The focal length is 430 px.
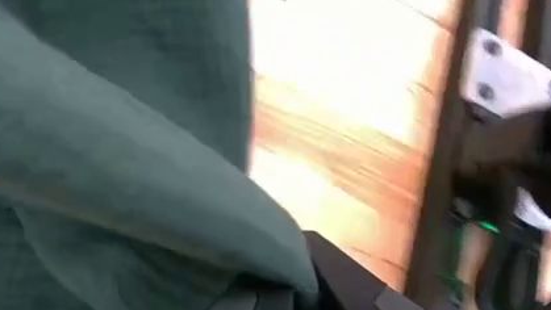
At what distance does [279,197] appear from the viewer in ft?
0.690

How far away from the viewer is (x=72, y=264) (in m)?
0.131

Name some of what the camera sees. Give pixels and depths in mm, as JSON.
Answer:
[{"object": "green cloth", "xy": [275, 268], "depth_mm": 78}]

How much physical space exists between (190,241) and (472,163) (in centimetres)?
16.9

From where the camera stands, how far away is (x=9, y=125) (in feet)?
0.273

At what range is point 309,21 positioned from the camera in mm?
242

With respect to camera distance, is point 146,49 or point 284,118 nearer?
point 146,49

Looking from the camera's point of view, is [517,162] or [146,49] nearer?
[146,49]

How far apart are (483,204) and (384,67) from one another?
9.4cm

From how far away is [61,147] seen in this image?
3.31 inches

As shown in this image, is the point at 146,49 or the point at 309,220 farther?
the point at 309,220

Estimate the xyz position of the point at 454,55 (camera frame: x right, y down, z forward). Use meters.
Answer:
(0.111, -0.062, 0.273)

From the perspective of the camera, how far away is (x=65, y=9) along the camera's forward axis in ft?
0.476

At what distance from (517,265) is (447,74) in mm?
119

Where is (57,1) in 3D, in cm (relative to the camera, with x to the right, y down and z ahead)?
(-7.5, -5.3, 14.4)

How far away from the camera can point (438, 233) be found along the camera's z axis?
22.3cm

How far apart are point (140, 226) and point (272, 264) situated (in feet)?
0.094

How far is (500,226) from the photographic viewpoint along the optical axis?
0.230 metres
